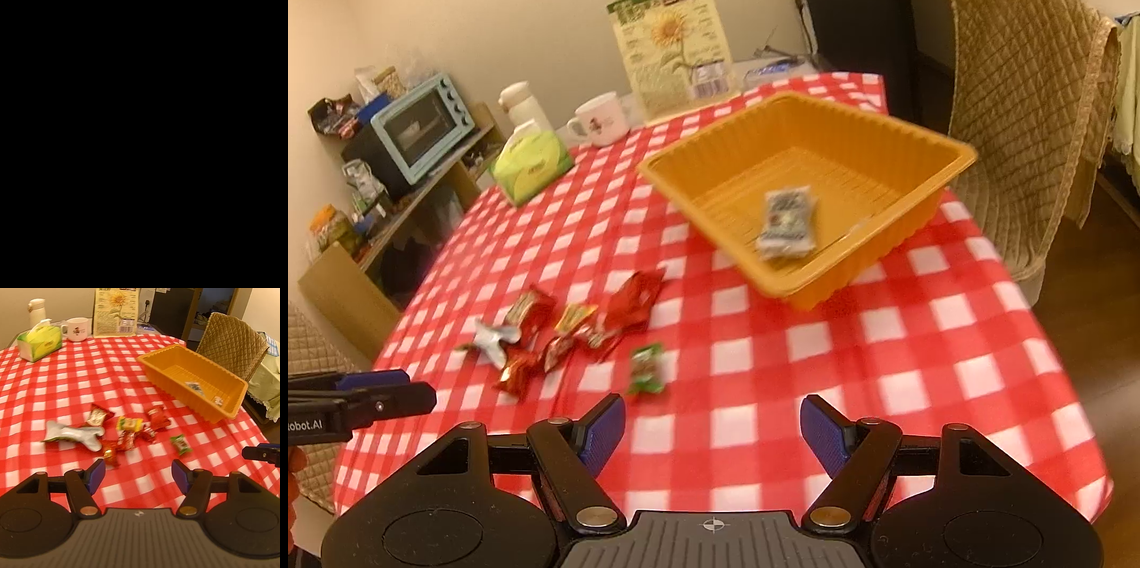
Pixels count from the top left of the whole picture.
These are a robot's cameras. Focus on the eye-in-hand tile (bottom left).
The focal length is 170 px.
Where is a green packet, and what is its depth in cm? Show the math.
Pixel: (180, 444)
Edges: (175, 435), (185, 453)
Size in the image = sqrt((185 - 175)**2 + (453 - 435)**2) = 21 px
Physical size ~ 3.8 cm
Distance = focal length * physical size / size in the image = 170 * 3.8 / 21 = 30.8 cm
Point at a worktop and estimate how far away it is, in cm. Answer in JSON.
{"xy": [29, 395], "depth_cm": 34.5}
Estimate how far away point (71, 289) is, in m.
0.894
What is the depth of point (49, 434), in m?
0.279
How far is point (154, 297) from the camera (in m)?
0.873
